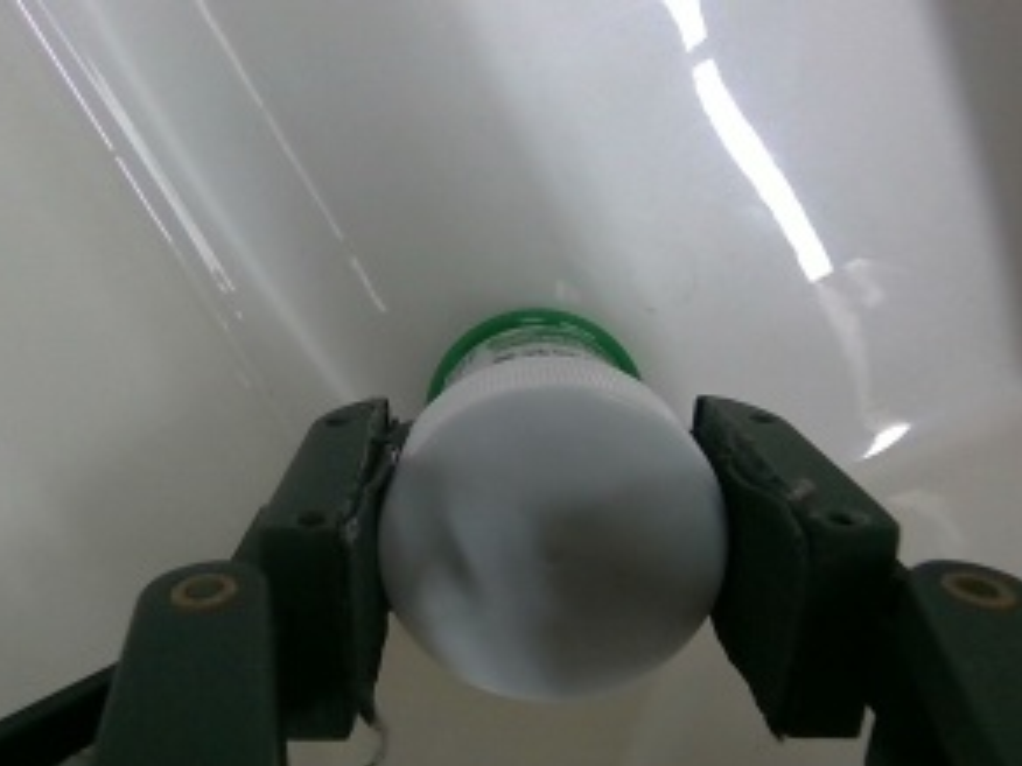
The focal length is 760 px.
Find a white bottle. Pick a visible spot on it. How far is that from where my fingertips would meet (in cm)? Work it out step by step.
Where the fingertips would meet: at (541, 463), depth ≈ 11.2 cm
White bottle: at (547, 543), depth ≈ 8.4 cm
Ahead = object depth − fingertip depth = 8.4 − 11.2 = -2.8 cm
Right of the fingertips ≈ -0.2 cm
Down from the fingertips ≈ 0.7 cm
Total distance = √(ahead² + right² + down²) = √((-2.8)² + (-0.2)² + 0.7²) = 2.9 cm
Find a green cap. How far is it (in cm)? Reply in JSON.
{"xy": [530, 334], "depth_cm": 13.0}
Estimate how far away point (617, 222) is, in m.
0.13
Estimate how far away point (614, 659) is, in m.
0.09
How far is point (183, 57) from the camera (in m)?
0.12
